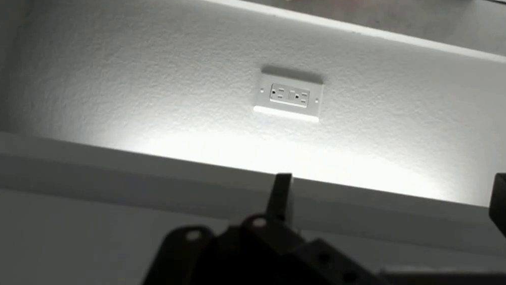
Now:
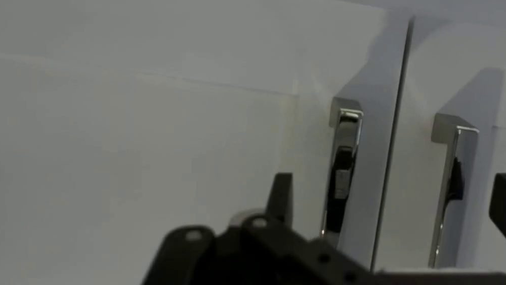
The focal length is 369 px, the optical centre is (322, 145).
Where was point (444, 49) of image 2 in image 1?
hidden
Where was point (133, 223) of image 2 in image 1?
out of view
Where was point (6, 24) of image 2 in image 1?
out of view
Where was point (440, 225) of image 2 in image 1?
out of view
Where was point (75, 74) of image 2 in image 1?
out of view
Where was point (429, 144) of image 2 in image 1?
out of view
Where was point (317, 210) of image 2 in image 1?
out of view
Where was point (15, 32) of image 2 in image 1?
out of view
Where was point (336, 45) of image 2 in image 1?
hidden
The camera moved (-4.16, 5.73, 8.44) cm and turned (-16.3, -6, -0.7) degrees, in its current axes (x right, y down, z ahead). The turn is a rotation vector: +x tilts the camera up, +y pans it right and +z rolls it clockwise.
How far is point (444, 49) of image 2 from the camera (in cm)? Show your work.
Same point in image 1: hidden, so can't triangulate
Depth ≈ 21.5 cm
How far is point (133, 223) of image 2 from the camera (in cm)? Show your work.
Same point in image 1: out of view, so can't triangulate
Depth ≈ 21.3 cm
